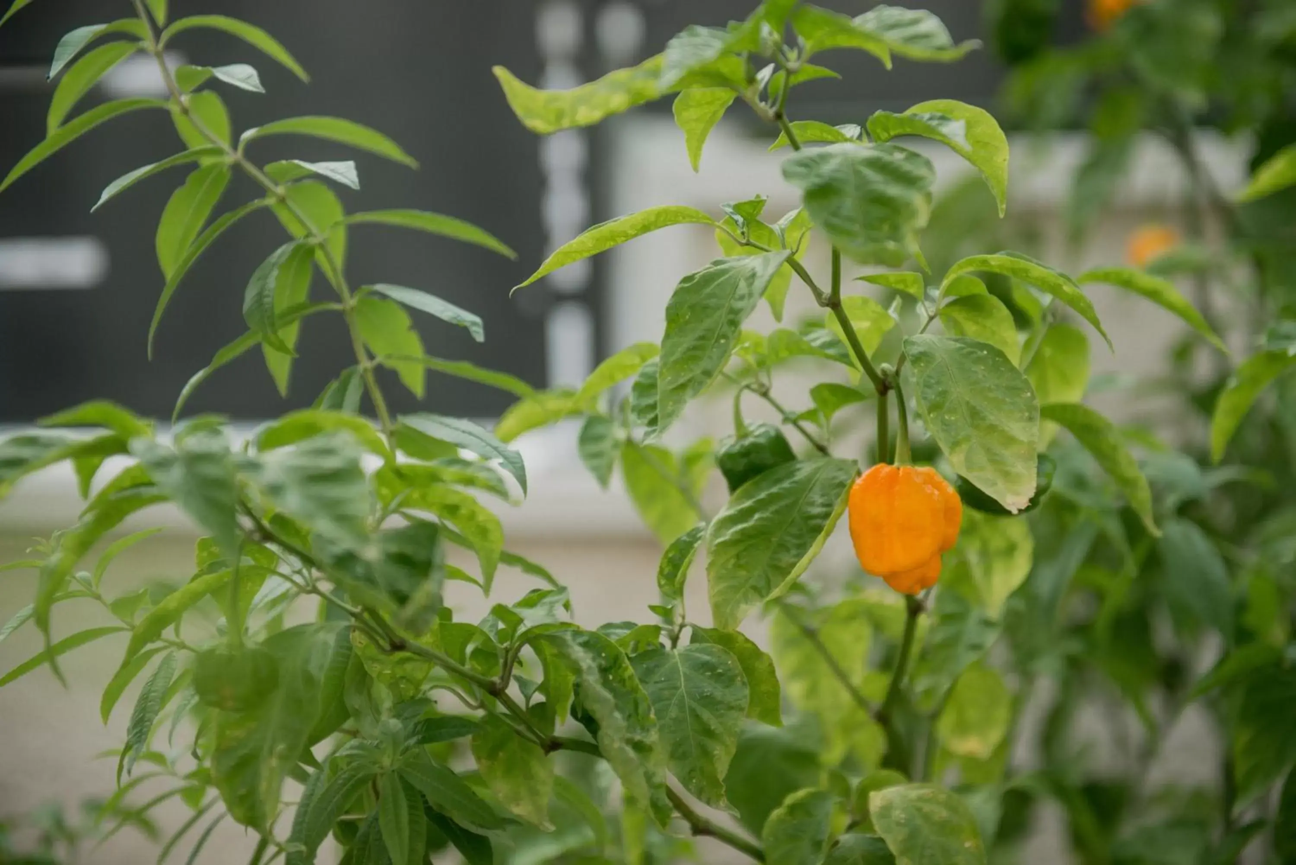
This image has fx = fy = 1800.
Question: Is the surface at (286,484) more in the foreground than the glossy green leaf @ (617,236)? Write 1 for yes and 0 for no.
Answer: 1

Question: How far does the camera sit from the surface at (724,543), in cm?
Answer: 65 cm.

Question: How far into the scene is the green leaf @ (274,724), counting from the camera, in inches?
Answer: 24 in.

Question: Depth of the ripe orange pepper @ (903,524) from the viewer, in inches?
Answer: 25 in.

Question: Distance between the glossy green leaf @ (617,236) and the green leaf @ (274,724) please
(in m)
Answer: 0.21 m.

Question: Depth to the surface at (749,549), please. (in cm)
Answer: 65 cm.

